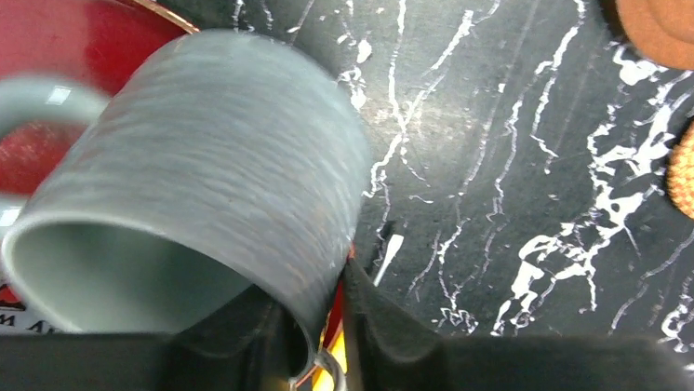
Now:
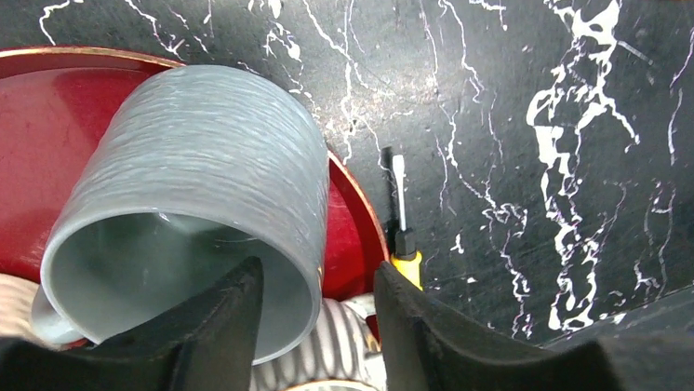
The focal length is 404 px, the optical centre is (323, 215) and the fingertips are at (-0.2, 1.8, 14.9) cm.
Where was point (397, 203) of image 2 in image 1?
[376, 270]
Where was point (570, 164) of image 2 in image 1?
[533, 302]
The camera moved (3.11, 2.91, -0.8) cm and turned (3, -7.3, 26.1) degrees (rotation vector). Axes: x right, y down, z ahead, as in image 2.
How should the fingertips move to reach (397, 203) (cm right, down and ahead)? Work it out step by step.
In image 1: (376, 270)
Lens distortion: small
Without the rotation = (376, 270) rotated by (-3, 7.3, -26.1) degrees = (453, 251)
Shift in x = 453 - 397 = 56 px
Pixels from centre = 453 - 323 = 130 px
Depth = (focal length × move right - pixels from centre × move ahead) / shift = (404 × 3.11 - 130 × (-0.8)) / 56 = (1256.44 - (-104)) / 56 = 1360.44 / 56 = 24.3 cm
Right of the camera = (x - centre x) × depth / focal length = (397 - 323) × 24.3 / 404 = 4.5 cm
Down from the camera = (y - centre y) × depth / focal length = (203 - 215) × 24.3 / 404 = -0.7 cm
Offset = (right, down, depth) - fingertips = (4.5, -0.7, 24.3) - (-0.2, 1.8, 14.9) = (4.7, -2.5, 9.4) cm
Would the fingertips close on that exact spot? no
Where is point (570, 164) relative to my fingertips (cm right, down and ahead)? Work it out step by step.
In image 1: (533, 302)
Lens distortion: small
Without the rotation = (533, 302) rotated by (-3, 7.3, -26.1) degrees = (628, 209)
Shift in x = 628 - 570 = 58 px
Pixels from centre = 628 - 323 = 305 px
Depth = (focal length × move right - pixels from centre × move ahead) / shift = (404 × 3.11 - 305 × (-0.8)) / 58 = (1256.44 - (-244)) / 58 = 1500.44 / 58 = 25.9 cm
Right of the camera ≈ 16.1 cm
Down from the camera ≈ -3.3 cm
Offset = (right, down, depth) - fingertips = (16.1, -3.3, 25.9) - (-0.2, 1.8, 14.9) = (16.3, -5.1, 11.0) cm
Would the fingertips close on that exact spot? no
